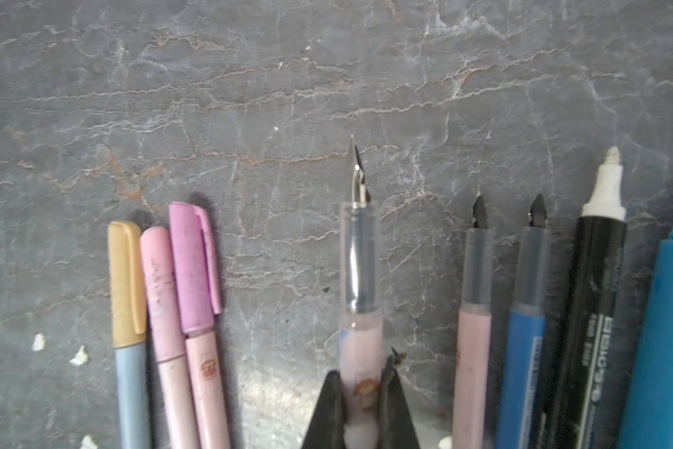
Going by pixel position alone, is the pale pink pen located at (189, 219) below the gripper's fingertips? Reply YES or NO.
NO
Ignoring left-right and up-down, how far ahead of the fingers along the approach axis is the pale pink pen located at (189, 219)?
about 7.0 centimeters
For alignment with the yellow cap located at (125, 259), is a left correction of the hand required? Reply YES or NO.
YES
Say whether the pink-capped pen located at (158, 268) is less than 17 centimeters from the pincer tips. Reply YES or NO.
YES
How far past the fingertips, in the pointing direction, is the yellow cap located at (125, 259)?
about 6.4 centimeters
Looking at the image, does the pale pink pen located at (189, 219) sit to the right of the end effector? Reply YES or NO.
NO
